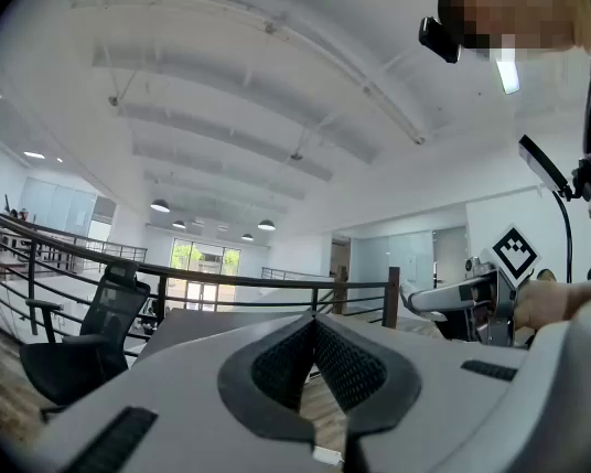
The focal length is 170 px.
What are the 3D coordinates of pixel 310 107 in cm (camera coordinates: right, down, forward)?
(20.6, -221.9, 242.9)

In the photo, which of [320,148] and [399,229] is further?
[399,229]

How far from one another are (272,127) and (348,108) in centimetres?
160.4

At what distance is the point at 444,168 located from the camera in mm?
2006

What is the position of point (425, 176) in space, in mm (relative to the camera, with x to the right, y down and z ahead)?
(2258, -1058, 2331)

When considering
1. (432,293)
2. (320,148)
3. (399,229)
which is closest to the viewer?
(432,293)

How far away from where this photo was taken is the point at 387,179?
3.036m

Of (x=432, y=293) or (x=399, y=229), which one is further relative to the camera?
(x=399, y=229)

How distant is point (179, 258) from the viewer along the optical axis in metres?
6.379

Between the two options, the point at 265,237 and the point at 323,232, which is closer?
the point at 323,232

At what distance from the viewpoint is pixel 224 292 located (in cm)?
788.7

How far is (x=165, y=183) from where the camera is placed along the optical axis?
5171mm

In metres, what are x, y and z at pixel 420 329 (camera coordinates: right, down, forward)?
(2.802, 2.169, 2.923)

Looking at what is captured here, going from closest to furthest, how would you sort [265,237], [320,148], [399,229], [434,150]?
[434,150] → [320,148] → [399,229] → [265,237]

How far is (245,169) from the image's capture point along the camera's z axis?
4.760m

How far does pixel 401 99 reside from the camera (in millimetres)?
1690

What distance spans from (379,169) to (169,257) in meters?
8.234

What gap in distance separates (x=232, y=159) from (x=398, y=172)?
419.0 cm

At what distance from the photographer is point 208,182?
17.738 feet

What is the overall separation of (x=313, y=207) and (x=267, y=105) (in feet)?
10.900

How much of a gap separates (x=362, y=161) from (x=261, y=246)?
5.446 m

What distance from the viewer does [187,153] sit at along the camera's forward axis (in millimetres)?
4146

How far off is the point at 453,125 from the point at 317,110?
234.1cm
